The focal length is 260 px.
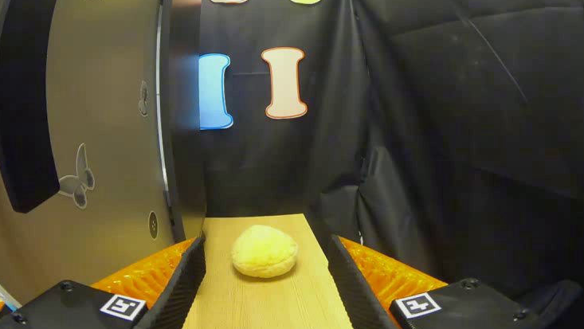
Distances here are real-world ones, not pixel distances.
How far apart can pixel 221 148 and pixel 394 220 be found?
684 millimetres

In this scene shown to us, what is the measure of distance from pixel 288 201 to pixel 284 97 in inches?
18.31

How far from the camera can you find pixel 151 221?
0.29 metres

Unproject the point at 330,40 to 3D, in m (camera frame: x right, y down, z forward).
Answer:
(0.164, -0.543, 0.912)

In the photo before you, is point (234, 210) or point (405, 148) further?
point (234, 210)

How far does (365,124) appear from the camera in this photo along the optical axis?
97.6 centimetres

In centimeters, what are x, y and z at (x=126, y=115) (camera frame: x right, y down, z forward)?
(-16.8, -5.7, 22.5)

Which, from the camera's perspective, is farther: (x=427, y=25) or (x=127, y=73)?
(x=427, y=25)

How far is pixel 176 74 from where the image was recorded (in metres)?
0.36

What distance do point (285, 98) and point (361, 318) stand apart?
92.2cm

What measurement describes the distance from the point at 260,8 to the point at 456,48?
0.70m

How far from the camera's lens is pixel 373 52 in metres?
0.82

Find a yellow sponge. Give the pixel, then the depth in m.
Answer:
(264, 250), 0.544 m

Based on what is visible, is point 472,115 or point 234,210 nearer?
point 472,115

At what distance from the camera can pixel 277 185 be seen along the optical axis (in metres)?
1.03

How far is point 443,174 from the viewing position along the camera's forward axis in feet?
2.07

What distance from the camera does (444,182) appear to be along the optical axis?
62.8cm

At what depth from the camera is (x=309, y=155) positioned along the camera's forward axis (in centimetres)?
103.2
